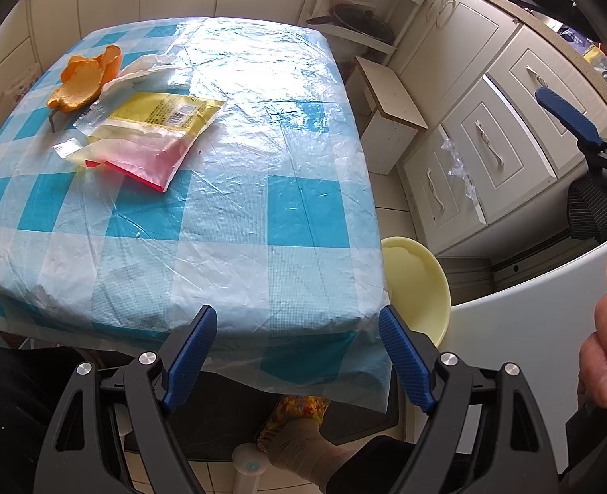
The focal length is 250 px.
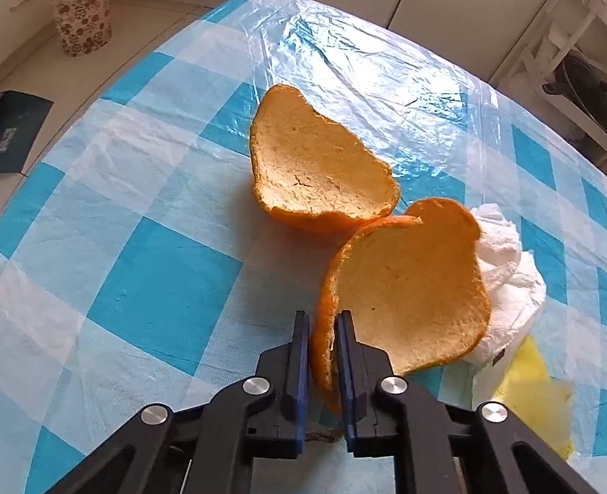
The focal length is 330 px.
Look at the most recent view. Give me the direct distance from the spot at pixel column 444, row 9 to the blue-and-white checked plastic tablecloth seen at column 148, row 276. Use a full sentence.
The real-world distance between the spot at pixel column 444, row 9 and the blue-and-white checked plastic tablecloth seen at column 148, row 276 is approximately 38.8 inches.
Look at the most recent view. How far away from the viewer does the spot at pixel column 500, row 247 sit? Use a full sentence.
The range from the camera to the spot at pixel column 500, row 247 is 6.1 inches.
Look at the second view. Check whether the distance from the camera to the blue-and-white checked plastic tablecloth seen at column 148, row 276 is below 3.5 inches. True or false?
false
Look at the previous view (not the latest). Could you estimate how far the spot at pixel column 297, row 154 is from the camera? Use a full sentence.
From the lens, the spot at pixel column 297, row 154 is about 7.3 inches away.
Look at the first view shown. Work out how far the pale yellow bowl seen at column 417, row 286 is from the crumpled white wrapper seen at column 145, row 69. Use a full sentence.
The distance separating the pale yellow bowl seen at column 417, row 286 and the crumpled white wrapper seen at column 145, row 69 is roughly 22.0 inches.
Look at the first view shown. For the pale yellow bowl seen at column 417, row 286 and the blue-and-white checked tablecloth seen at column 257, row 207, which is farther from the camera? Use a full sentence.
Of the pale yellow bowl seen at column 417, row 286 and the blue-and-white checked tablecloth seen at column 257, row 207, the one farther from the camera is the pale yellow bowl.
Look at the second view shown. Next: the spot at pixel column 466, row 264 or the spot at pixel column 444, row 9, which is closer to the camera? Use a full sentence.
Of the spot at pixel column 466, row 264 and the spot at pixel column 444, row 9, the camera is closer to the spot at pixel column 466, row 264.
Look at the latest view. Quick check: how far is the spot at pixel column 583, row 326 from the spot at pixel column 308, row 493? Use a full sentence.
From the spot at pixel column 583, row 326 to the spot at pixel column 308, row 493 it is 8.8 inches.
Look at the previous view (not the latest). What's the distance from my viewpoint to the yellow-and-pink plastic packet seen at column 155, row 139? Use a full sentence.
The picture puts the yellow-and-pink plastic packet seen at column 155, row 139 at a depth of 5.7 inches.
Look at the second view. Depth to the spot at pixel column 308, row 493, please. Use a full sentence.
The spot at pixel column 308, row 493 sits 4.4 inches from the camera.
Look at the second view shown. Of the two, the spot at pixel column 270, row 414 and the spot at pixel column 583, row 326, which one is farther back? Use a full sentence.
As for the spot at pixel column 270, row 414 and the spot at pixel column 583, row 326, the farther away is the spot at pixel column 583, row 326.
